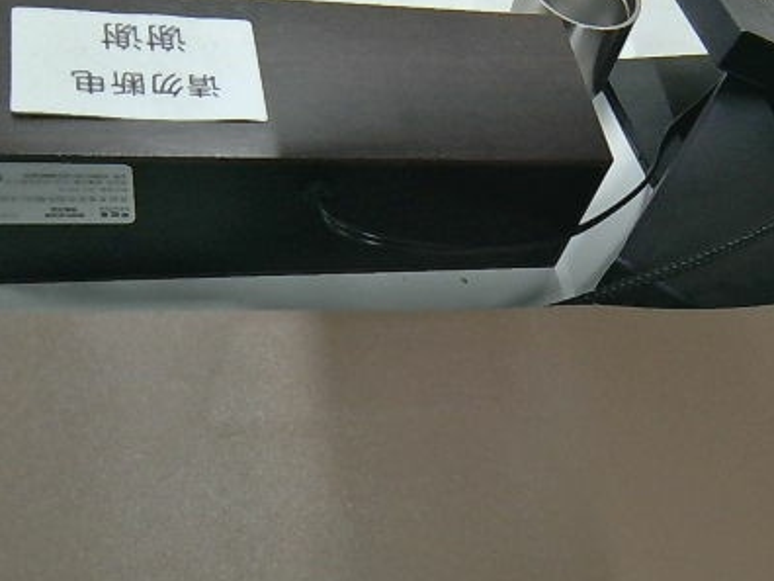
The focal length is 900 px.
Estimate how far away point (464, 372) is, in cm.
24.4
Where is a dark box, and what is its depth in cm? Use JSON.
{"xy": [432, 141], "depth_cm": 33.0}
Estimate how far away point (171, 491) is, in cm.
20.7
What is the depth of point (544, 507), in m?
0.230
